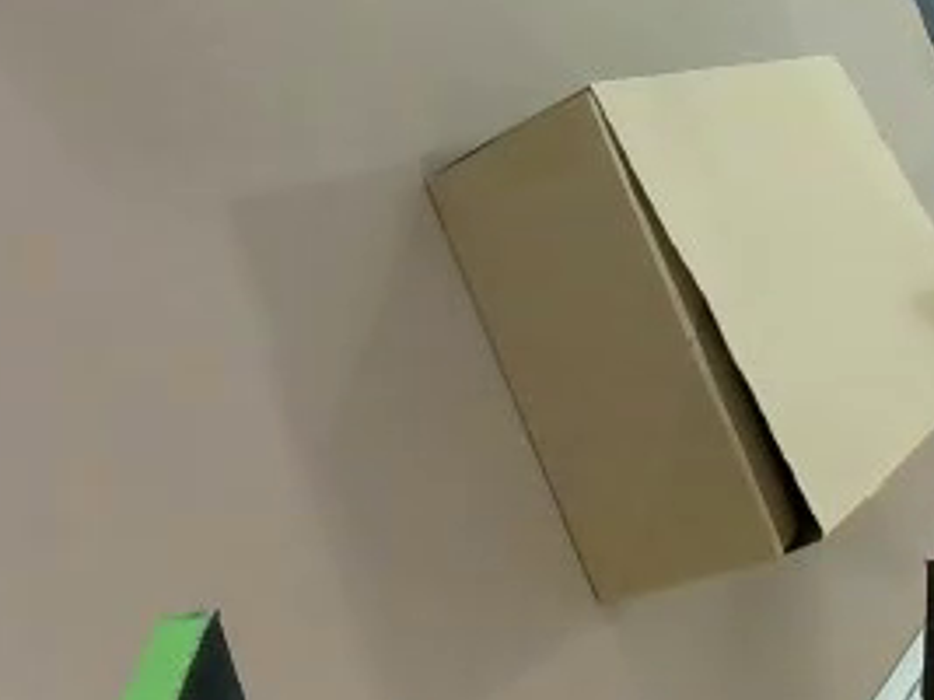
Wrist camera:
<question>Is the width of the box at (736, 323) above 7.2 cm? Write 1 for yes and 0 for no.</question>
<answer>1</answer>
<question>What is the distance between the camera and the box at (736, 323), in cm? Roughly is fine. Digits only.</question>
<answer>45</answer>
